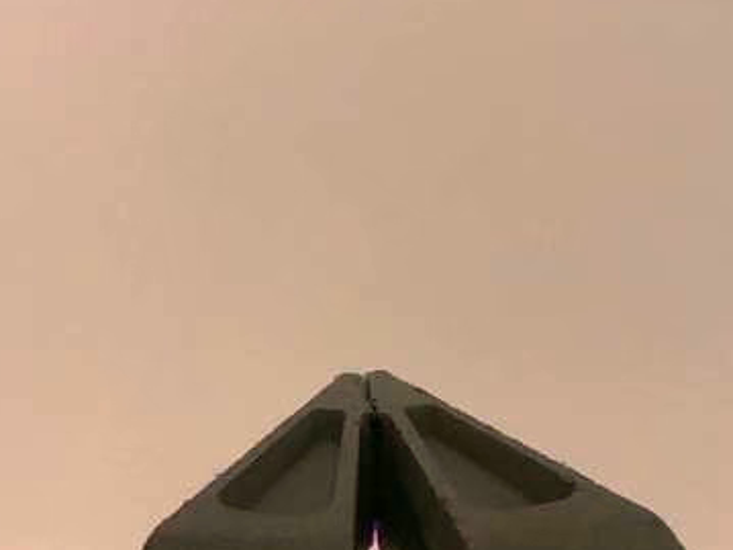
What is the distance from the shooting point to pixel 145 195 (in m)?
0.53

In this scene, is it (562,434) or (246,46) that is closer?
(246,46)

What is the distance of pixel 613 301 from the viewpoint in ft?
1.88

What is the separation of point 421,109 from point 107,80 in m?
0.18

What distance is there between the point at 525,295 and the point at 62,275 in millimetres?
292

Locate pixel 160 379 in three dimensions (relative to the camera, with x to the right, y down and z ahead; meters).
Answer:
(-0.135, 0.068, 0.571)

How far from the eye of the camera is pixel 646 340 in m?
0.58

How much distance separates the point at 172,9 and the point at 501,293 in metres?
0.26

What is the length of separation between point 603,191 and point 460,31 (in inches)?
5.18

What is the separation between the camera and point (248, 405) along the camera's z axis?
58.0 centimetres

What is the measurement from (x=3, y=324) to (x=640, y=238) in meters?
0.41

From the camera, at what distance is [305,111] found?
1.697 ft

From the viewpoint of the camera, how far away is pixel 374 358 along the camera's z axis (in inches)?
22.55

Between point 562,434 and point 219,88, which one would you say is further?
point 562,434

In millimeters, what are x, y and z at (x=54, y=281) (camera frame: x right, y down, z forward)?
(-197, 4, 544)

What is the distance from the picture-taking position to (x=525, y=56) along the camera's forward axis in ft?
1.69

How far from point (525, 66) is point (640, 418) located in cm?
24.9

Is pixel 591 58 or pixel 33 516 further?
pixel 33 516

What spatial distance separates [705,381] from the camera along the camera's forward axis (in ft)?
1.96

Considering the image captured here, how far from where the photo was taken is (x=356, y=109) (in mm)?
519

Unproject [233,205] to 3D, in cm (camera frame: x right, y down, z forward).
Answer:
(-8.2, -4.2, 53.4)
